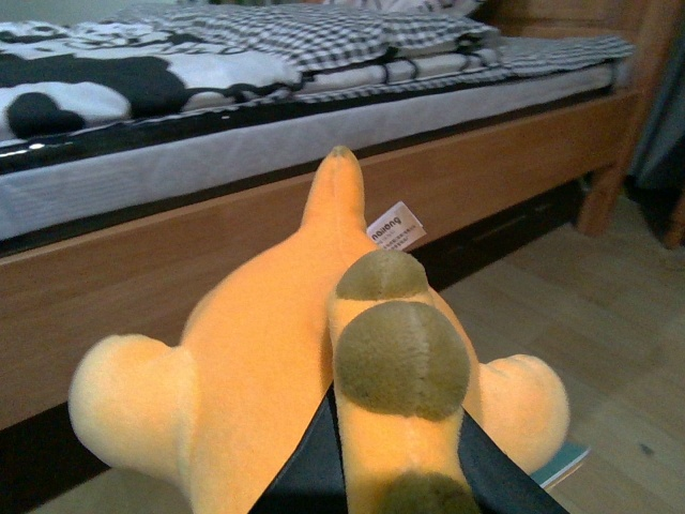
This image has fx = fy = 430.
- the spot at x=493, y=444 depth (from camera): 2.7 inches.
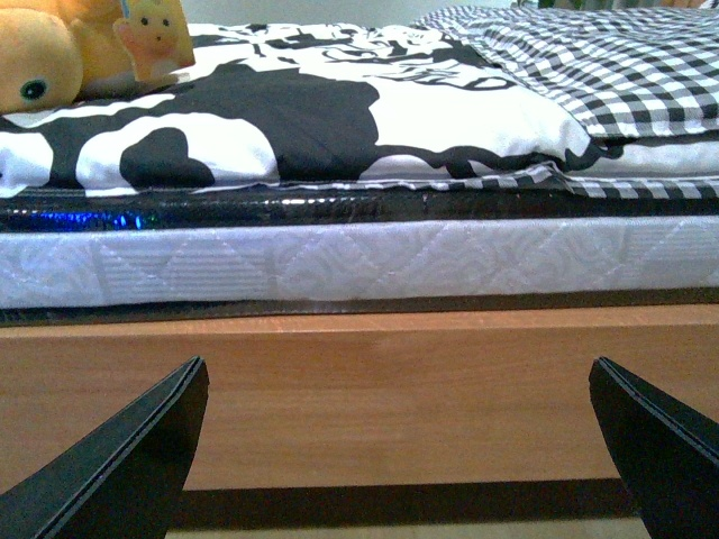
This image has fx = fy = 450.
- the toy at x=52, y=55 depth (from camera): 12.4 inches.
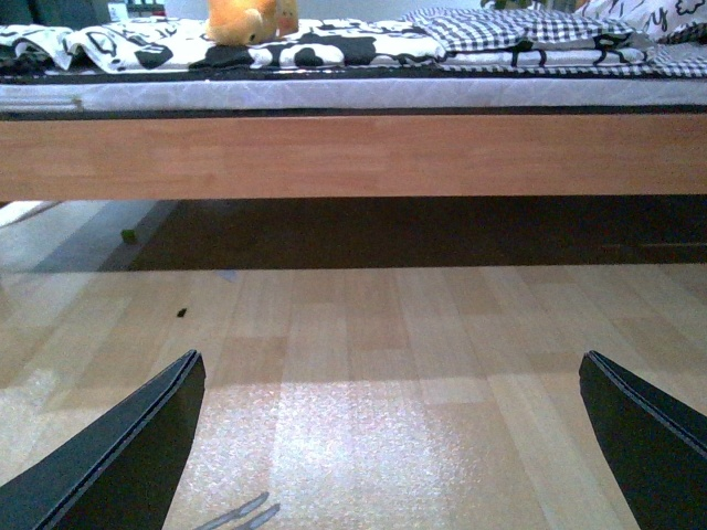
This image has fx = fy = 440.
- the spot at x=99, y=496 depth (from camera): 2.6 inches.
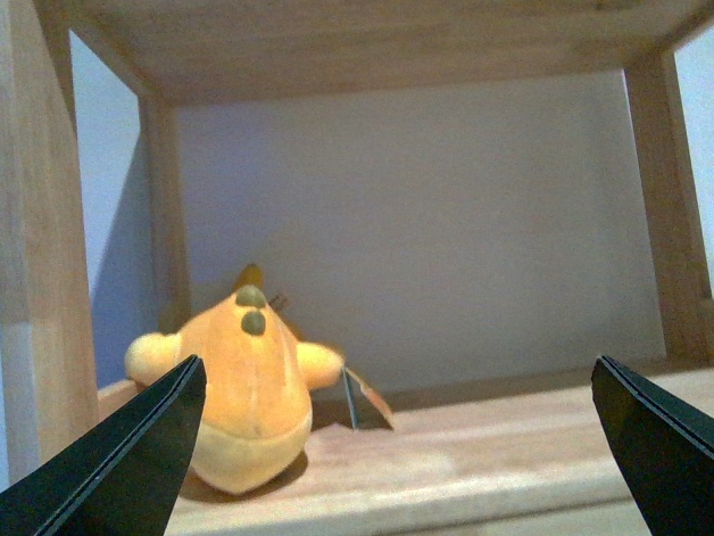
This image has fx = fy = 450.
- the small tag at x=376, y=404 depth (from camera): 15.1 inches.
